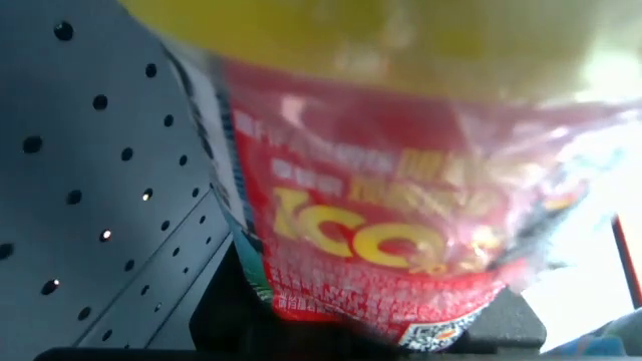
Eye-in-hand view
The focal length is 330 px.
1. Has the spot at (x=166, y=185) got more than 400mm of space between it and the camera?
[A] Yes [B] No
B
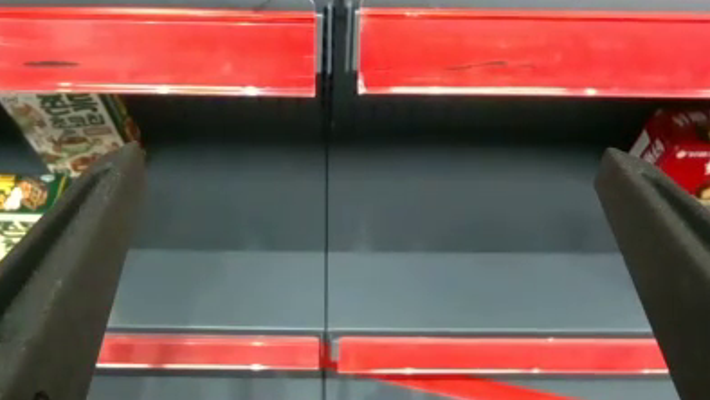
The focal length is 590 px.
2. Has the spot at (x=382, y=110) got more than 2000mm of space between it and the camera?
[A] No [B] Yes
A
